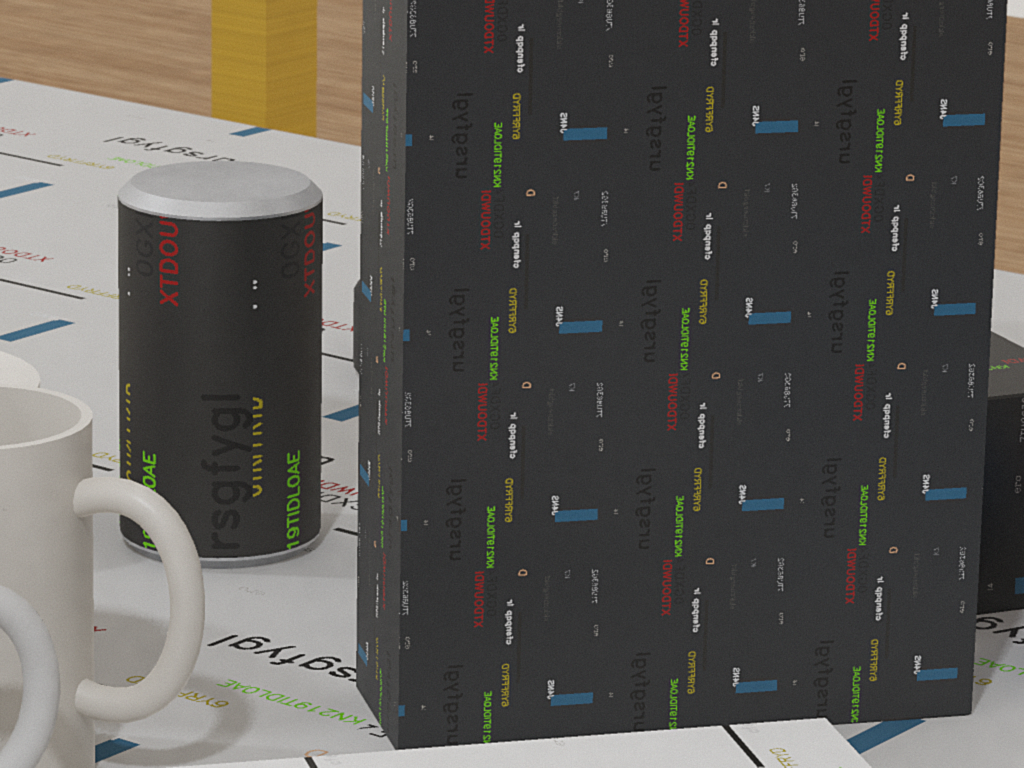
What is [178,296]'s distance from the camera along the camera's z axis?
1.388m

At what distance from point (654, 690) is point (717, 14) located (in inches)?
7.85

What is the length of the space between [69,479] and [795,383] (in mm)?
211

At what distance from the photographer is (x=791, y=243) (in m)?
1.241

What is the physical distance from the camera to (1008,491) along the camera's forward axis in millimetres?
1377

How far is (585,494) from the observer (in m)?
1.247

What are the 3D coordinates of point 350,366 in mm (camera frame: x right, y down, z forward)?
(-61, -7, 1650)

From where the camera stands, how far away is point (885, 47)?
48.50 inches

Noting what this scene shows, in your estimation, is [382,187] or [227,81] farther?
[227,81]

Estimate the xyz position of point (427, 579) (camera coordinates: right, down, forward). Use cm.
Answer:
(-2.4, 5.6, 124.2)

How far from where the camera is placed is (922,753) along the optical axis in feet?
4.153

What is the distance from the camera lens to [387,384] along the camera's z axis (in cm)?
124.4

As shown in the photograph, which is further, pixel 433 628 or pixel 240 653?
pixel 240 653

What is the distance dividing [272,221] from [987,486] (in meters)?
0.240

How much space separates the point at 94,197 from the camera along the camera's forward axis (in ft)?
6.237

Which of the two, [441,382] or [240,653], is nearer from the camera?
[441,382]

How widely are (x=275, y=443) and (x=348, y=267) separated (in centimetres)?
39.3

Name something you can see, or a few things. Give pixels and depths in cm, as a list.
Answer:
- mug [62, 569]: 120.5 cm
